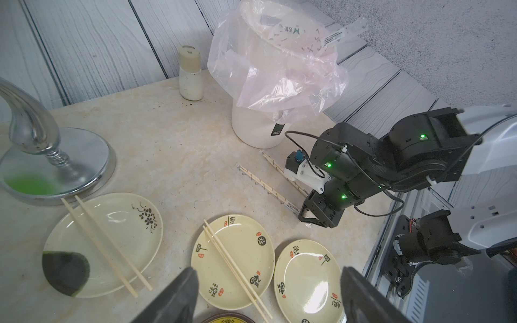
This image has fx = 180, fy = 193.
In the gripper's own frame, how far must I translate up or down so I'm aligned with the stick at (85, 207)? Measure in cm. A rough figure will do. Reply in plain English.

The TCP, moving up or down in the gripper's frame to center on the stick at (85, 207), needs to go 9 cm down.

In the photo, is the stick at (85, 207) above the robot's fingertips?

Yes.

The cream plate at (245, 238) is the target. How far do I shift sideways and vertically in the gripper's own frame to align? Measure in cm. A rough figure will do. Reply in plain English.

To center the cream plate at (245, 238) on the tool axis, the gripper moves 4 cm to the left and 18 cm down.

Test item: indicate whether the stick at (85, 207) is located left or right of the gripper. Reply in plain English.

Aligning the TCP with the stick at (85, 207) requires a shift to the left.

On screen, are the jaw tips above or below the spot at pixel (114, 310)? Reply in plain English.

The jaw tips appear above the spot at pixel (114, 310) in the picture.

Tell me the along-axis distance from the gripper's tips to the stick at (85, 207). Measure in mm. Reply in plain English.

Along the gripper's pointing direction, the stick at (85, 207) lies ahead of the fingertips by 176 mm.

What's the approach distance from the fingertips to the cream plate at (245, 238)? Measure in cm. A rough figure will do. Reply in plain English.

The cream plate at (245, 238) lies ahead of the gripper tips, along the gripper axis, by 20 cm.

